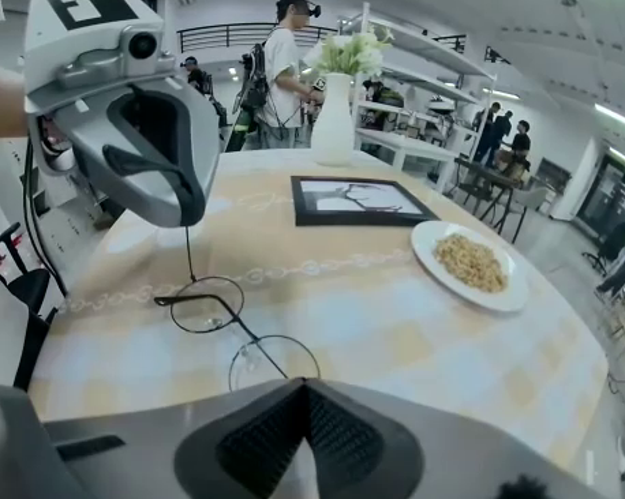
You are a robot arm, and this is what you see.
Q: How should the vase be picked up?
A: Gently and kept upright.
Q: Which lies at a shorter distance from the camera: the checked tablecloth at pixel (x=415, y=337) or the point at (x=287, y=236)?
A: The checked tablecloth at pixel (x=415, y=337).
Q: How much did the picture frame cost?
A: The photo can't show that.
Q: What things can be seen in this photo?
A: A pair of glasses, a framed picture, a plate of food and a white vase of flowers on a table, with grippers nearby and people in the background.
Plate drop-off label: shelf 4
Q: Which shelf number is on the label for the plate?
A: Shelf 4.
